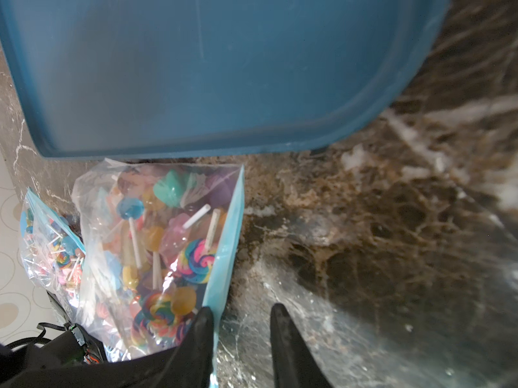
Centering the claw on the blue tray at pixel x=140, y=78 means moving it 61 mm left and 87 mm up.
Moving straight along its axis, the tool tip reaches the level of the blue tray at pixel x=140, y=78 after 80 mm.
